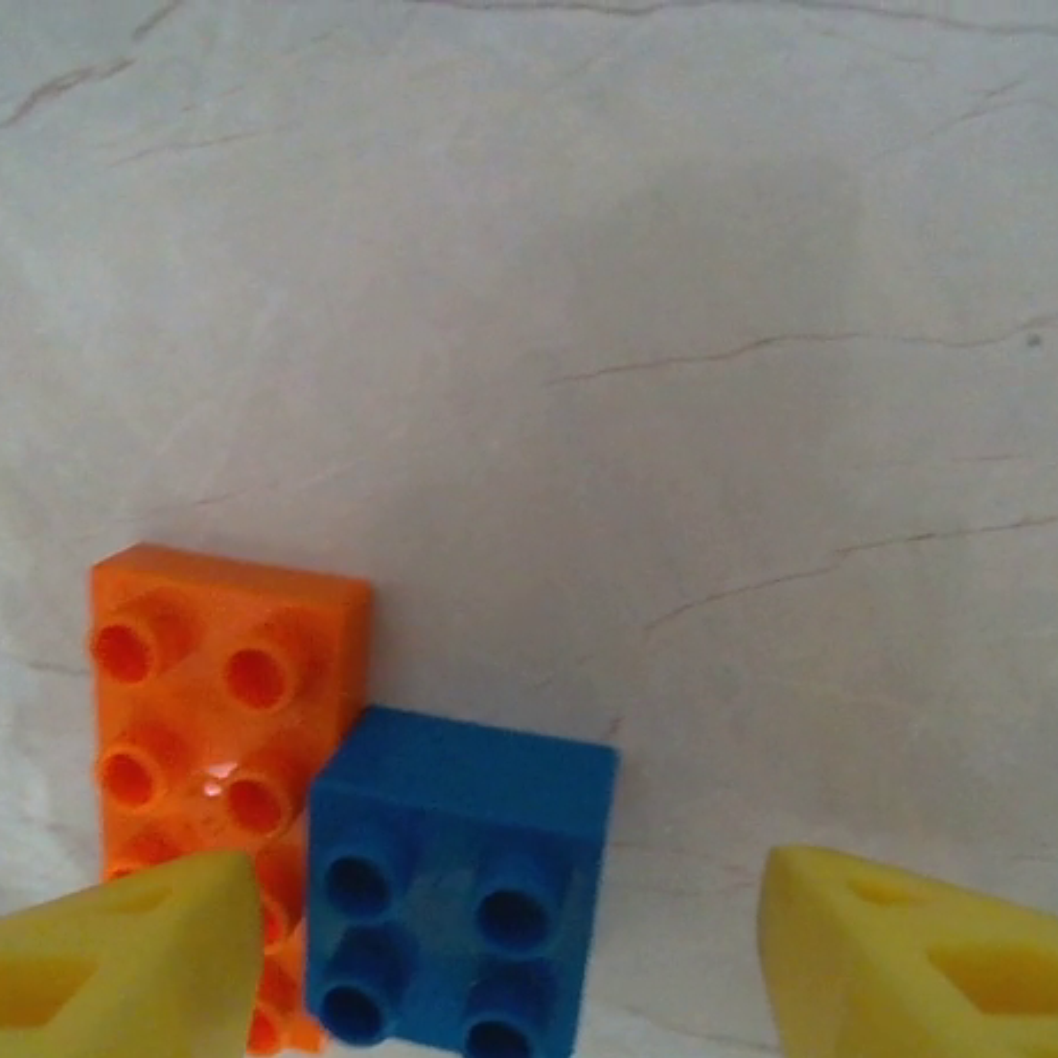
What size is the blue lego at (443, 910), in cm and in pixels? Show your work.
Actual size ≈ 3.6 cm
Endpoints: (423, 1043), (472, 725)
Apparent size = √((472 - 423)² + (1043 - 725)²) = 322 px
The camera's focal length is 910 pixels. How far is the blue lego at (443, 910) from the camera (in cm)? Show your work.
Distance from the camera = focal length × actual size / apparent size = 910 × 3.6 / 322 = 10.2 cm
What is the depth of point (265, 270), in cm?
9.9
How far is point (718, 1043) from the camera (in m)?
0.114
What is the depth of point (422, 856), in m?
0.096
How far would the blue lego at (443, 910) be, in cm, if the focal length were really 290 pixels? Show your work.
Distance from the camera = focal length × actual size / apparent size = 290 × 3.6 / 322 = 3.2 cm
